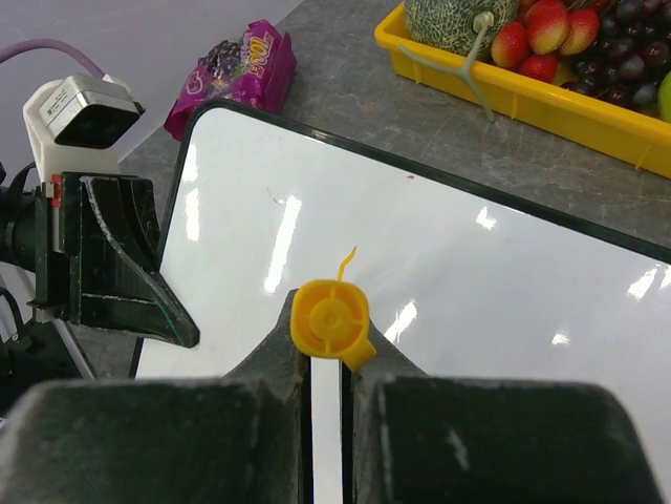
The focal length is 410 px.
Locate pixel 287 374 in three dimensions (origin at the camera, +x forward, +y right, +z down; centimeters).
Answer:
(8.8, -1.0, 2.6)

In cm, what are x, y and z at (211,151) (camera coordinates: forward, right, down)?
(24.1, -7.2, -5.9)

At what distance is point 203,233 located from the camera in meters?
0.250

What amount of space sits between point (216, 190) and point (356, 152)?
90mm

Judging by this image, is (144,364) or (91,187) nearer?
(91,187)

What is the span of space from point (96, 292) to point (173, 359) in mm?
65

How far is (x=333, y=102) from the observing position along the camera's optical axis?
52.9 cm

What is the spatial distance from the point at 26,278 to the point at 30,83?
0.255 metres

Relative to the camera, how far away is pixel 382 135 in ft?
1.573

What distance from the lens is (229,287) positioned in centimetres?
24.7

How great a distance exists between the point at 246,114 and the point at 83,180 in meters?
0.111

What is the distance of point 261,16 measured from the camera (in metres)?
0.694

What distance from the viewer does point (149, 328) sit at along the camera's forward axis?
0.852 ft

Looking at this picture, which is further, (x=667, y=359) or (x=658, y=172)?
(x=658, y=172)

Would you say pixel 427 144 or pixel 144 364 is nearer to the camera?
pixel 144 364

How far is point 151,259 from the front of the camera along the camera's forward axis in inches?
10.61

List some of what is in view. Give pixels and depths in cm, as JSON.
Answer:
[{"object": "marker", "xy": [330, 318], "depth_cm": 8.4}]

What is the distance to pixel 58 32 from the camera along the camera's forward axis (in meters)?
0.524
